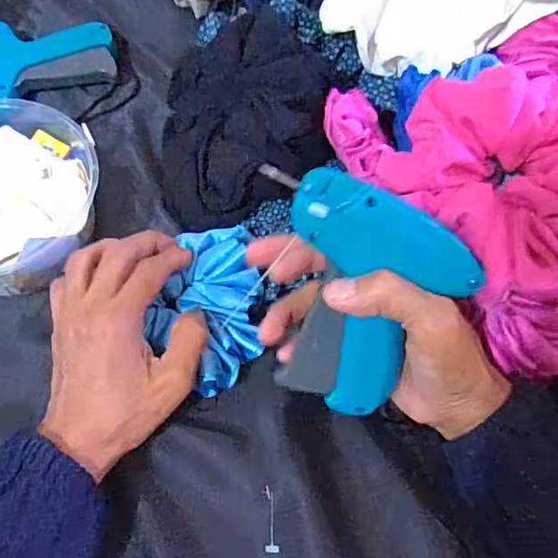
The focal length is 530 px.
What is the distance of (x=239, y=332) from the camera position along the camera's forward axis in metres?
0.343

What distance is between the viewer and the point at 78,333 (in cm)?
29.7

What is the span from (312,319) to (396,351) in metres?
0.048

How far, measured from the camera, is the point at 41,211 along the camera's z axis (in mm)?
353

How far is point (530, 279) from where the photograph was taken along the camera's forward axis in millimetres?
262

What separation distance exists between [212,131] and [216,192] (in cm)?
4.7

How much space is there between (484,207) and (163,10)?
39.1 centimetres

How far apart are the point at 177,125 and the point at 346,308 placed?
230mm

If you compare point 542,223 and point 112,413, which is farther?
point 112,413

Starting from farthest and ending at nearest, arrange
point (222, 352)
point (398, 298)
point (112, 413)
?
point (222, 352)
point (112, 413)
point (398, 298)

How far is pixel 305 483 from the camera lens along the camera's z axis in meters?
0.318

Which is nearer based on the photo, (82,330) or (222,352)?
(82,330)

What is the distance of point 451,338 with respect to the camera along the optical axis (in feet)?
0.842

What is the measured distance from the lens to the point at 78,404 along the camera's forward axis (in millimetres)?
287

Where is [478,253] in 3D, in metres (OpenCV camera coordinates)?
(0.099, -0.012, 0.272)

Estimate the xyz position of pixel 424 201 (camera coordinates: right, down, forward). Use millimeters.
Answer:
(75, -39, 286)

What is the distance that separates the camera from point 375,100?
1.343ft

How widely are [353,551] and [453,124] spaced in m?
0.242

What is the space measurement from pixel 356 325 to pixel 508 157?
113mm

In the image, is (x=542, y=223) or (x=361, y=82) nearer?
(x=542, y=223)

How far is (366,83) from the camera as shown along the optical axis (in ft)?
1.338

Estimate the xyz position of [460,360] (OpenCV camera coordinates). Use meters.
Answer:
(0.089, 0.041, 0.264)

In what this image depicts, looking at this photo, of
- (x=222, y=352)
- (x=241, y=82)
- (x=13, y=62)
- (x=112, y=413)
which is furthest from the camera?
(x=13, y=62)
